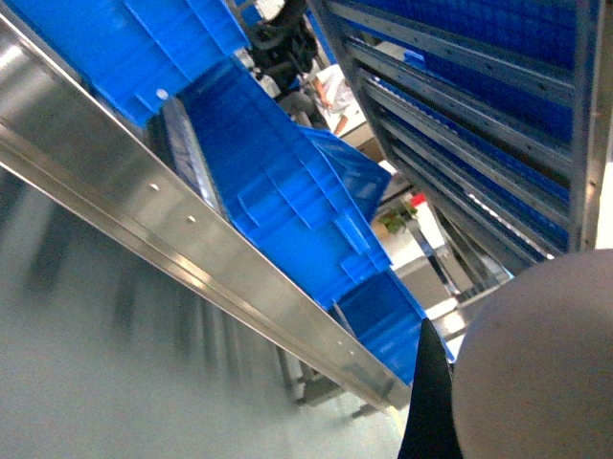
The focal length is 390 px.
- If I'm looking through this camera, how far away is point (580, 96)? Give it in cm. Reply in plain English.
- Seen from the camera, point (580, 96) lies at a depth of 48.3 cm.
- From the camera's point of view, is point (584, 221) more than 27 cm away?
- Yes
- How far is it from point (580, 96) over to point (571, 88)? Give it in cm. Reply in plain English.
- Between point (580, 96) and point (571, 88), the distance is 1.8 cm.
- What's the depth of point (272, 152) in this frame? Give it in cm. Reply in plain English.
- The camera sees point (272, 152) at a depth of 62.5 cm.
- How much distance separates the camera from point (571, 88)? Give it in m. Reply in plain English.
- Point (571, 88) lies at roughly 0.493 m from the camera.
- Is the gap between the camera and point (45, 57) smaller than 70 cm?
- Yes
